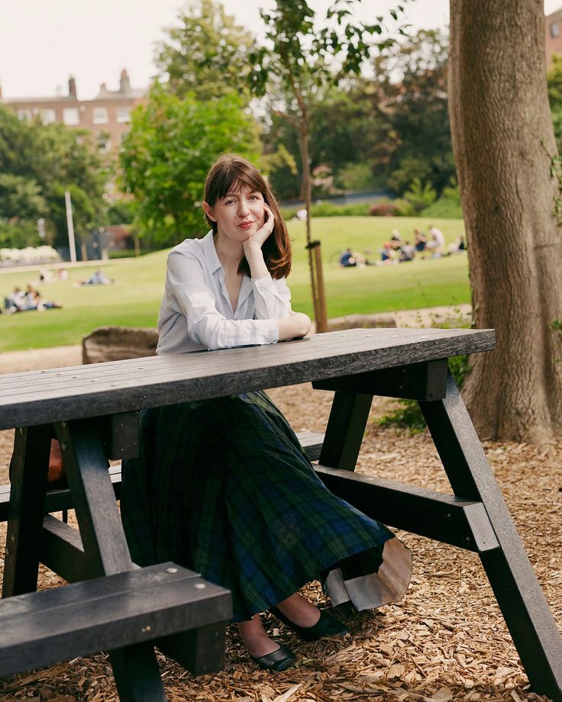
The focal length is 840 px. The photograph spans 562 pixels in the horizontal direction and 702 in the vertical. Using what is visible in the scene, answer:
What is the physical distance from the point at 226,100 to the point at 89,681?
1581 cm

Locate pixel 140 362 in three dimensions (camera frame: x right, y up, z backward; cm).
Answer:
(-39, -3, -232)

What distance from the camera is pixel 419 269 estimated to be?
22.2 meters

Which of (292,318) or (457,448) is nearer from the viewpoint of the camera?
(457,448)

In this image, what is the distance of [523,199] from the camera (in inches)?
180

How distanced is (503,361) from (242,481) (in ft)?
8.87

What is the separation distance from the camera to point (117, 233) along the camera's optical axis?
53.2 meters

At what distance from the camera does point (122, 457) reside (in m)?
1.87

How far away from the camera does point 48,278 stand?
31.8m

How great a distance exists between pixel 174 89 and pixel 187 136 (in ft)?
104

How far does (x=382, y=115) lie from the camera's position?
43.8 metres

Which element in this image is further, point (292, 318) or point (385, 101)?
point (385, 101)

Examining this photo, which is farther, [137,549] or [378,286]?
[378,286]

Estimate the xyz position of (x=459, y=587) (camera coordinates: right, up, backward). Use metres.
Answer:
(0.60, -0.80, -2.84)

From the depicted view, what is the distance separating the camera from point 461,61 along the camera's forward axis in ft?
15.1

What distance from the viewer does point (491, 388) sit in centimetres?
472

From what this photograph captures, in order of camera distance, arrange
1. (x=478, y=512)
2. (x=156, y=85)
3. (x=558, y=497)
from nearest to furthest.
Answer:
(x=478, y=512), (x=558, y=497), (x=156, y=85)

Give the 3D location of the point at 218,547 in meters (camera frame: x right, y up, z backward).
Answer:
(-0.17, -0.54, -2.31)

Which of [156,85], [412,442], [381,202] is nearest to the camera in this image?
[412,442]

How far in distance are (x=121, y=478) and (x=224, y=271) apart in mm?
791

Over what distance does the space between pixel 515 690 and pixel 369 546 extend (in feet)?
1.66

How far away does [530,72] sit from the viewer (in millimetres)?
4562

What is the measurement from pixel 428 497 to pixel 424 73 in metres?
43.3
